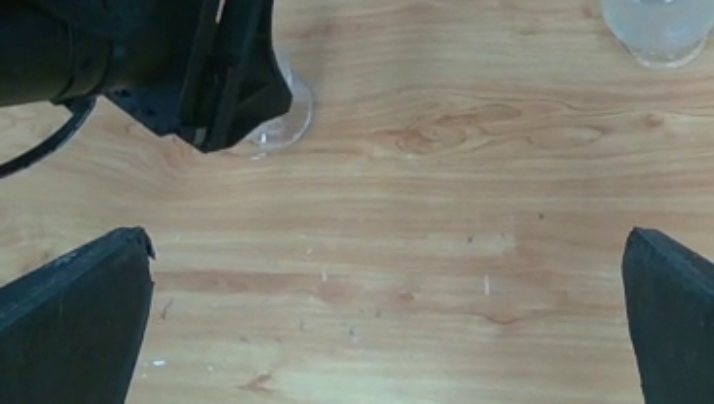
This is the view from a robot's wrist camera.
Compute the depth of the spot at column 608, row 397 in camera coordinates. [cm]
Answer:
46.6 centimetres.
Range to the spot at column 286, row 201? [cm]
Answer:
56.2 centimetres.
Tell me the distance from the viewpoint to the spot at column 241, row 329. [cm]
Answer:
55.6 centimetres.
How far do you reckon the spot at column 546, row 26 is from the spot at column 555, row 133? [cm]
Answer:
7.1 centimetres.
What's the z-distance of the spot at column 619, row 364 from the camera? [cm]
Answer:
46.7 centimetres.
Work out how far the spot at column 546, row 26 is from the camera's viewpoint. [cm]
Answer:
51.9 centimetres.
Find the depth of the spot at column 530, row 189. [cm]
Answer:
50.4 centimetres.
